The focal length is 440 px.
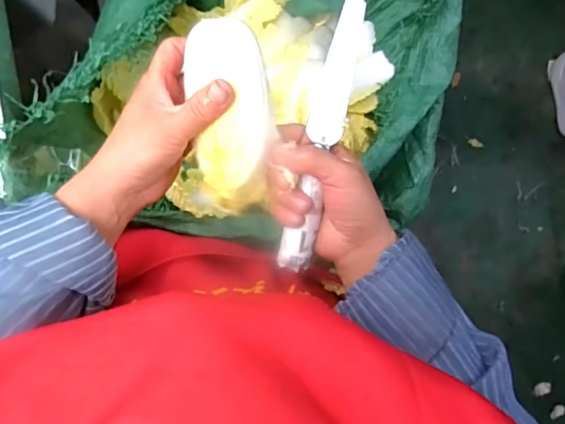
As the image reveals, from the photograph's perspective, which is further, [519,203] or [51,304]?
[519,203]

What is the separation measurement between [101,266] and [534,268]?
1.253 m

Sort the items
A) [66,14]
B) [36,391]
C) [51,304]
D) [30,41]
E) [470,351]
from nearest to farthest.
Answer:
[36,391] < [51,304] < [470,351] < [30,41] < [66,14]

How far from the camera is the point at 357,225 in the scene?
1.080 feet

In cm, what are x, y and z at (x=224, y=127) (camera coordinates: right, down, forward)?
(-4.0, -5.9, 30.9)

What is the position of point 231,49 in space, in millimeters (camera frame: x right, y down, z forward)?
(-34, -111, 300)

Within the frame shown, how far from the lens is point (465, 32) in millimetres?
1126

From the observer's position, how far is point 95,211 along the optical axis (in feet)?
0.996

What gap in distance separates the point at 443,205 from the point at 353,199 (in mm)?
959

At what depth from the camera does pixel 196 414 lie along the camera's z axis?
0.151m

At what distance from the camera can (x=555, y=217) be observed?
1.217 metres

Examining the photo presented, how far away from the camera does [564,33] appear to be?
1.194 meters

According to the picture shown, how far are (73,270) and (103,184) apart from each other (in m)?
0.061

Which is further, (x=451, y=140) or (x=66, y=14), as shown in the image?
(x=451, y=140)

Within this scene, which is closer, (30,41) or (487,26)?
(30,41)

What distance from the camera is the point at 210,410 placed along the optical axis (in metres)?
0.153

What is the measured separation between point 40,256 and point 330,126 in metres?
0.219

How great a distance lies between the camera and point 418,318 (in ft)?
1.028

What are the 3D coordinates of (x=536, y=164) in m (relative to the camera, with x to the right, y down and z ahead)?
(0.698, -0.130, 1.194)

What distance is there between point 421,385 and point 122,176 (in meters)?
0.228

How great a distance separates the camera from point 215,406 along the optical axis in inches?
6.08

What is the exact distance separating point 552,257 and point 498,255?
0.159 metres

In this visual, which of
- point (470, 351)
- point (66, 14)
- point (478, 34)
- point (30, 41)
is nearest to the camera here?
point (470, 351)
